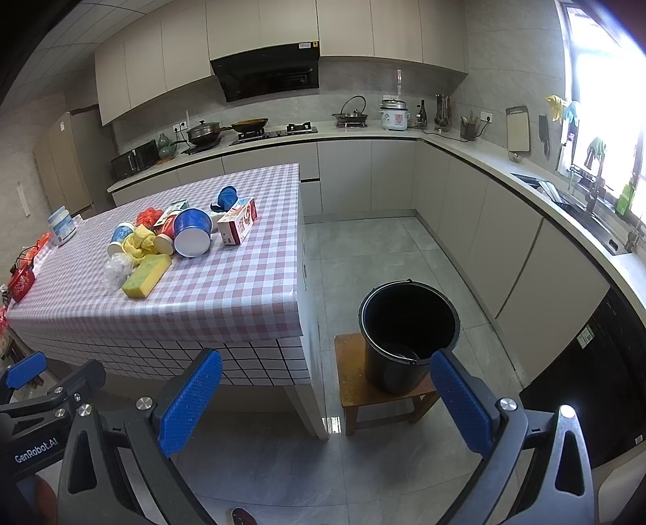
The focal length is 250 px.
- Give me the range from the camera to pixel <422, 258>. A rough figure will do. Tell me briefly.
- It's roughly 178 centimeters from the lens.
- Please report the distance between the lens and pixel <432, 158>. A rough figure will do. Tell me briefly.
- Its depth is about 162 centimeters.
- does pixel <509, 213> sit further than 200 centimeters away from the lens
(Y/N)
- N
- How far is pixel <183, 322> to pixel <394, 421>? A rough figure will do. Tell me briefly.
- Around 95 centimeters.
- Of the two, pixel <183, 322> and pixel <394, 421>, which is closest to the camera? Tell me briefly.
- Closer: pixel <183, 322>
